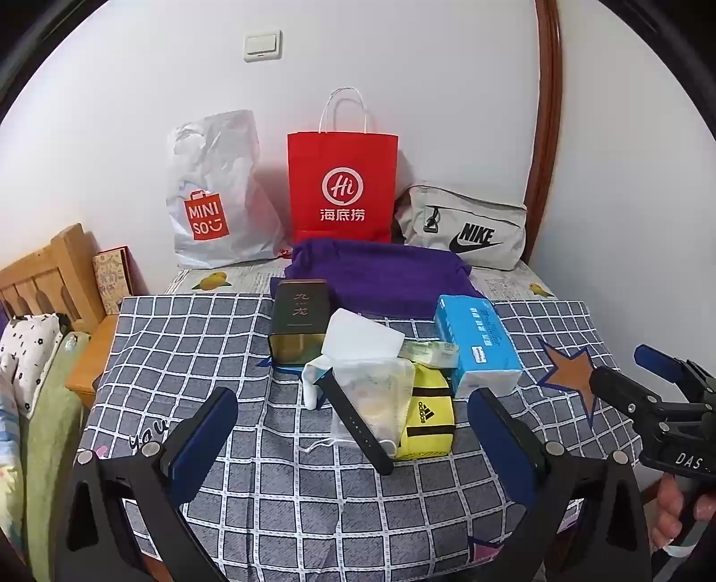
Which is the far one, the point at x=340, y=498 or the point at x=458, y=444? point at x=458, y=444
Which of the point at x=243, y=416 and the point at x=479, y=218 is the camera farther from? point at x=479, y=218
Compute the depth of the point at x=517, y=468 in camera coordinates. [cm] Just the number. 6.1
Answer this for the image: the point at x=375, y=498 closer to the camera than the point at x=487, y=440? no
Based on this photo, what's the distance between the point at x=487, y=440 and the point at x=375, y=498 in cm? Just the number. 20.2
